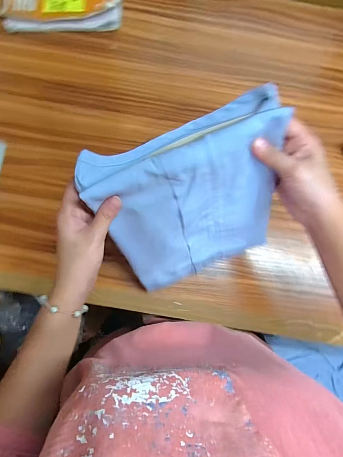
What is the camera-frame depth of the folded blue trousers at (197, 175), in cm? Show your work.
Edges: (76, 191), (293, 111)
Real size across the line of sight ≈ 29.7 cm
Size in the image = sqrt((293 - 76)^2 + (191 - 111)^2) = 231 px
Focal length ≈ 290 px
Depth = focal length * real size / size in the image = 290 * 29.7 / 231 = 37.3 cm
